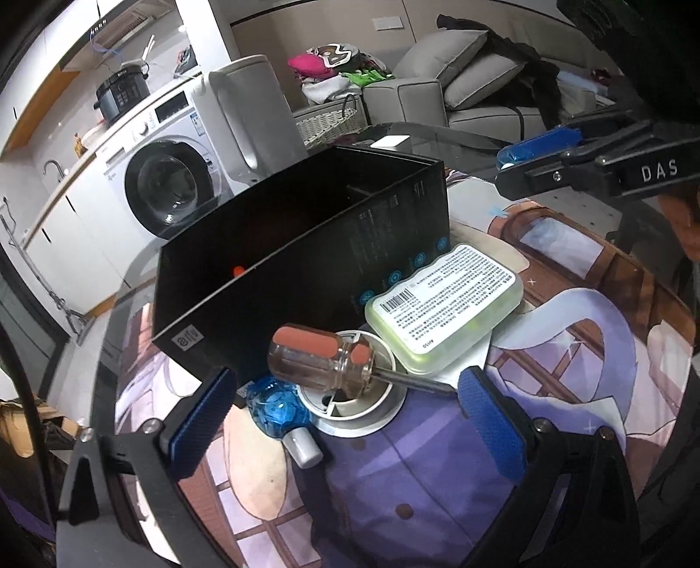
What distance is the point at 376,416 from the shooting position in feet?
0.38

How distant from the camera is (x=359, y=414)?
0.11 m

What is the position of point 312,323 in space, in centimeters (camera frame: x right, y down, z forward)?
(-1.9, 1.7, 14.1)

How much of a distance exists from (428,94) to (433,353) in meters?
0.99

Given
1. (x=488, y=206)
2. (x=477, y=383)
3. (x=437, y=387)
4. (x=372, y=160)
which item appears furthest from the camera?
(x=488, y=206)

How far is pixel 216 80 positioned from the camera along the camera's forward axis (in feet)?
0.73

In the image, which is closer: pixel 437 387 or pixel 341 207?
pixel 437 387

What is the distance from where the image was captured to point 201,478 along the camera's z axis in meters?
0.11

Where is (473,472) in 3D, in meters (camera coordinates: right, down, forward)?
(0.055, 0.080, 0.089)

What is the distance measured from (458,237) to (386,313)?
0.351 ft

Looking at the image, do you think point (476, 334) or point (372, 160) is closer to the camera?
point (476, 334)

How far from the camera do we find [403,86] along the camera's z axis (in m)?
0.72

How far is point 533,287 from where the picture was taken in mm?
145

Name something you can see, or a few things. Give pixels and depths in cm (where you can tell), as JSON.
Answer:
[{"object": "clear-handled screwdriver", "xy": [320, 356]}, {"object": "pale green case", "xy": [446, 306], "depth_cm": 12.6}, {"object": "white round reel", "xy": [359, 411], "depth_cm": 11.4}]

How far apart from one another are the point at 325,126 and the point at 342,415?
1264 millimetres

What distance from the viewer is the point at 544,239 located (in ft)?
0.56

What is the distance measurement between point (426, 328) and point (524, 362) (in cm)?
6.0

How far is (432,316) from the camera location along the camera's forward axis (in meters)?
0.12
